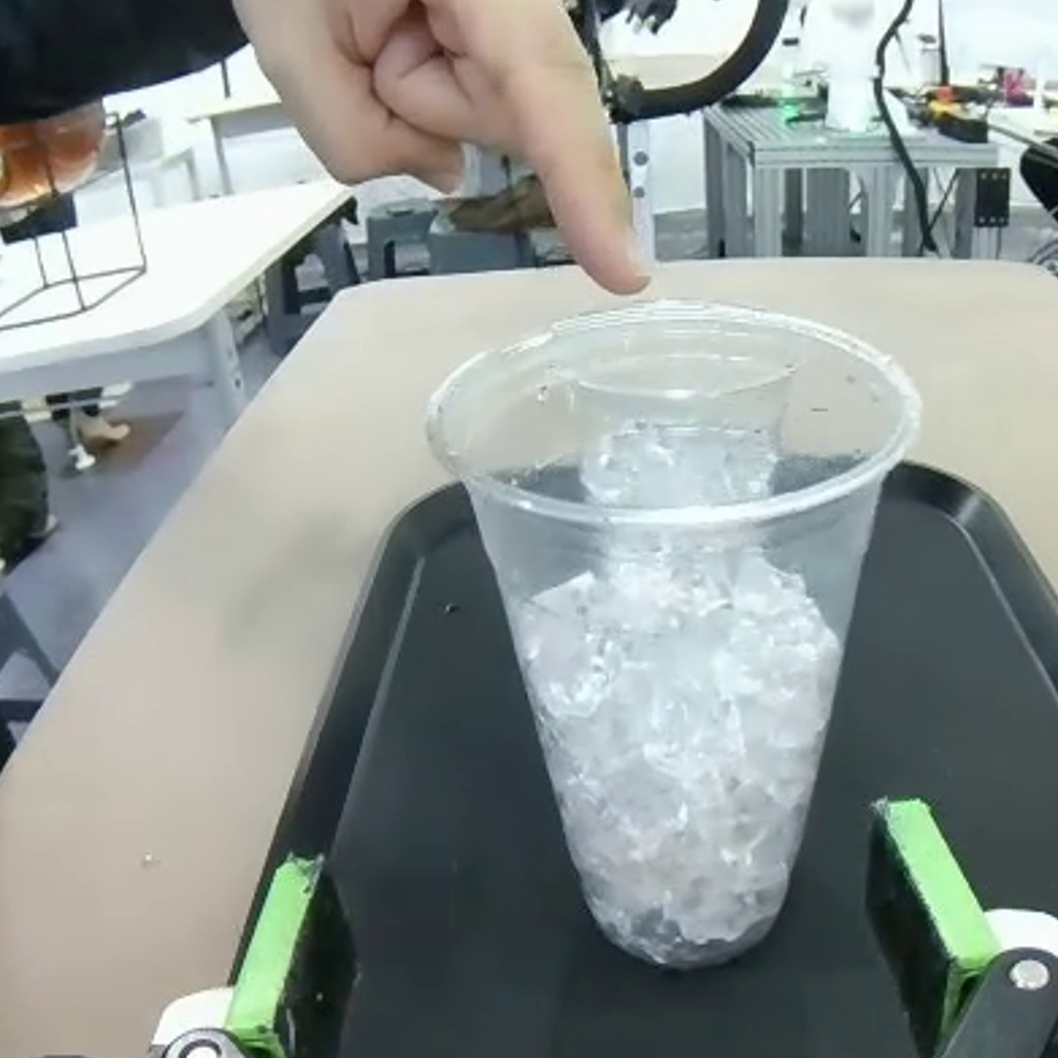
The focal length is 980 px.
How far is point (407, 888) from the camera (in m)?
0.272
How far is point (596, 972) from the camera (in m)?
0.244
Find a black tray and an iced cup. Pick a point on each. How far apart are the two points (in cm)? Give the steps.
Black tray: at (515, 1048), depth ≈ 22.5 cm
Iced cup: at (672, 466), depth ≈ 22.3 cm
Gap across the image ≈ 14.9 cm
Depth gap = 22.5 − 22.3 = 0.2 cm
Straight-line distance = √(gap across the image² + depth gap²) = √(14.9² + 0.2²) = 14.9 cm
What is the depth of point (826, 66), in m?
2.094
